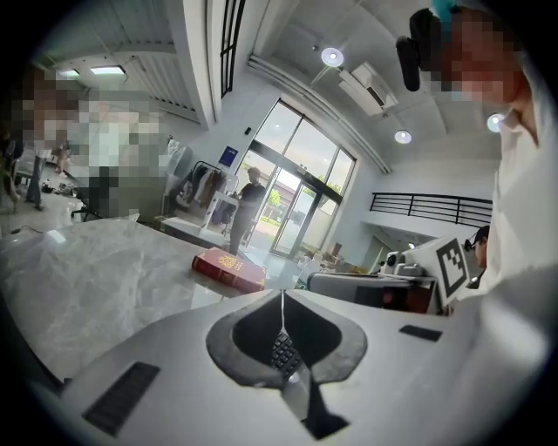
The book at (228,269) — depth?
0.45m
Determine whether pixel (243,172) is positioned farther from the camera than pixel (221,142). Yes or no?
yes
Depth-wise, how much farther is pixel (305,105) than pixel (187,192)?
0.85m
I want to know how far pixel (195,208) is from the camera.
2.56m
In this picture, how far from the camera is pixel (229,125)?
2.70m
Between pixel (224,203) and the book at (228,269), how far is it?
2.51m
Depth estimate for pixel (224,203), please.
2.66m
